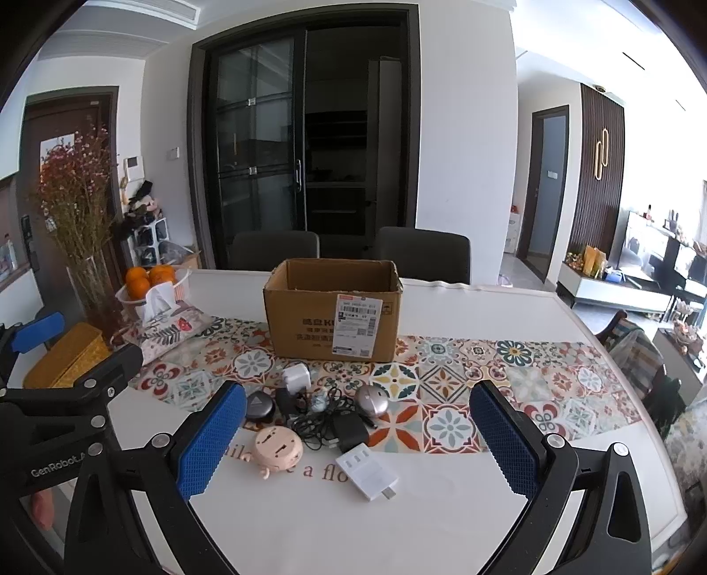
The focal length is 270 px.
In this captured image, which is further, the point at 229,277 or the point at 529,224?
the point at 529,224

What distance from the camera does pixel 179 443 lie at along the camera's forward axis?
6.4 cm

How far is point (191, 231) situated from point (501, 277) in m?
2.470

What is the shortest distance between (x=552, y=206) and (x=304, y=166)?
11.249 ft

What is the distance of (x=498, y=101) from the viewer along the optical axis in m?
1.098

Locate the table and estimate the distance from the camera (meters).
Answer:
[442,522], 0.246 meters

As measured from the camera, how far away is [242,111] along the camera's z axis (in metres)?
1.389

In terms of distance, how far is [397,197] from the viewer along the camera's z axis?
1699 millimetres

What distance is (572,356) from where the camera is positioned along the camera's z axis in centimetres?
50.2

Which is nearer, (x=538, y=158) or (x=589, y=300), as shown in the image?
(x=589, y=300)

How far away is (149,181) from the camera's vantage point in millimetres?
1561

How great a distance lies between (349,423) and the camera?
0.364 m

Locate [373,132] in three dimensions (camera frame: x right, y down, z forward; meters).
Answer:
(0.102, -1.113, 1.515)

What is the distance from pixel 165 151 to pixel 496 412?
236.1cm

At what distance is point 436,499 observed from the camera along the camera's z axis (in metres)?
0.278

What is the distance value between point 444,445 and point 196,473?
374mm

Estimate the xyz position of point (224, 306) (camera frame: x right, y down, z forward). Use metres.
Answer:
(-0.371, 0.004, 0.698)

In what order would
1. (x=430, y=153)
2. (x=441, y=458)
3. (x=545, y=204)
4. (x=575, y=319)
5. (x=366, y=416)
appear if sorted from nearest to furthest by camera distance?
(x=441, y=458) → (x=366, y=416) → (x=575, y=319) → (x=430, y=153) → (x=545, y=204)
